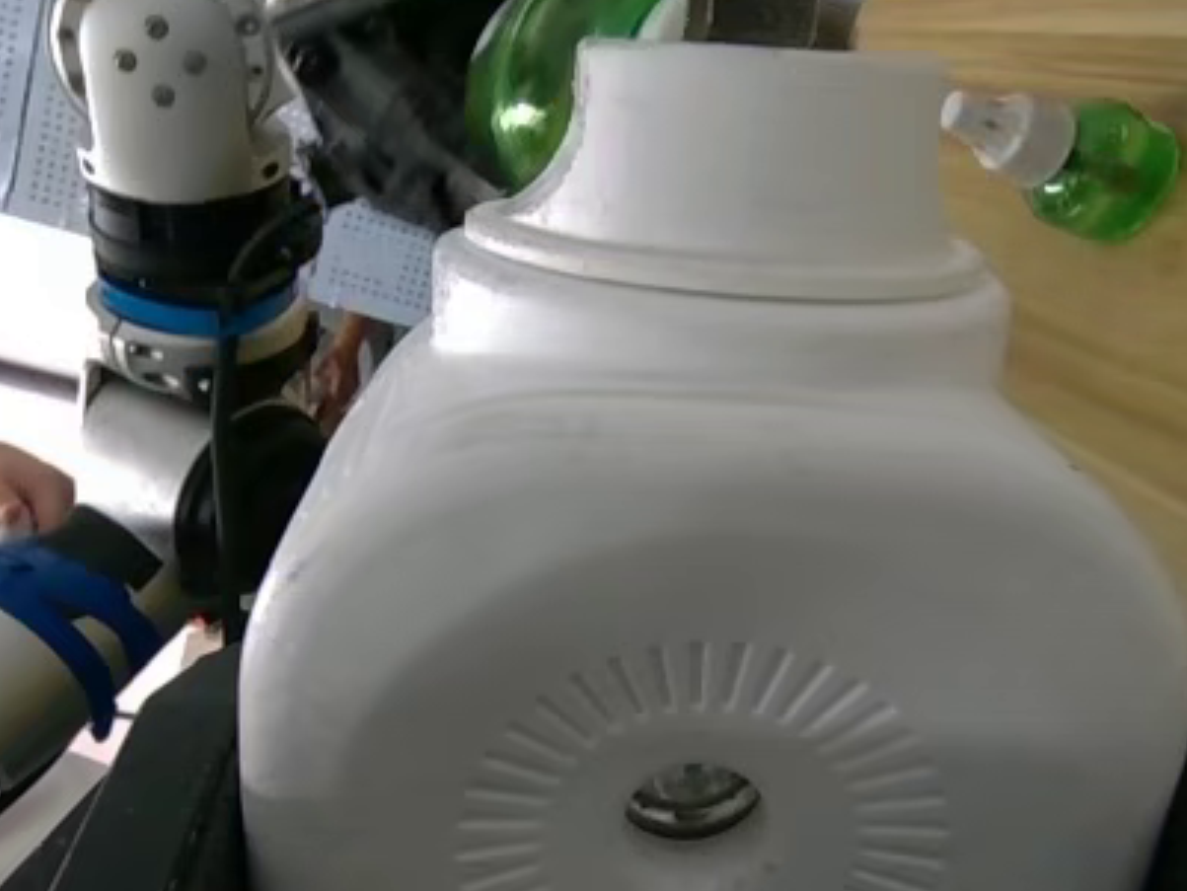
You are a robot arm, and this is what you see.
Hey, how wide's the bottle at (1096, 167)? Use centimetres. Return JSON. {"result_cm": 4.4}
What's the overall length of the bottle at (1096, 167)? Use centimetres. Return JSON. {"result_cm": 6.4}
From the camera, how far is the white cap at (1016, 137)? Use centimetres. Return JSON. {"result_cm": 38.8}
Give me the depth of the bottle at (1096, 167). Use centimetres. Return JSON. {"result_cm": 39.0}
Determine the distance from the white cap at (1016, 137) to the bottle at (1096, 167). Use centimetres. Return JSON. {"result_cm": 3.0}
